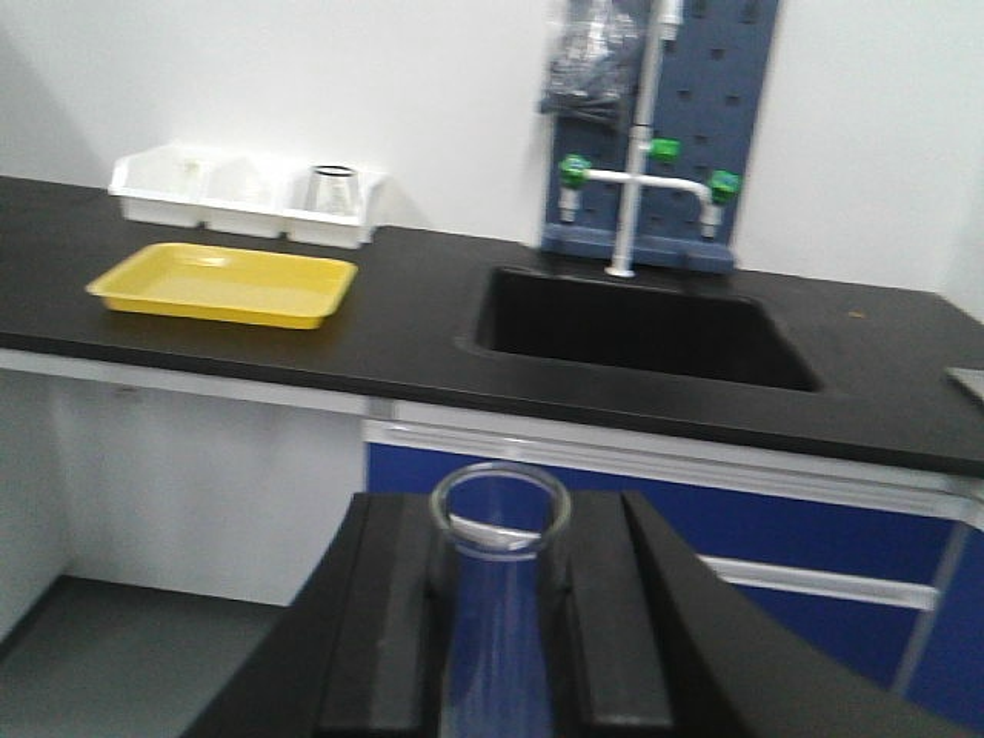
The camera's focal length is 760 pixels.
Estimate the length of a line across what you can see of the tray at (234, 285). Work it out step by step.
True size ≈ 33.9 cm
Endpoints: (105, 272), (343, 297)
Size in pixels = √((343 - 105)² + (297 - 272)²) = 239 px
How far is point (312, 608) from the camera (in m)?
0.093
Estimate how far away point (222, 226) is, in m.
1.451
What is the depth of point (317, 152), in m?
1.597
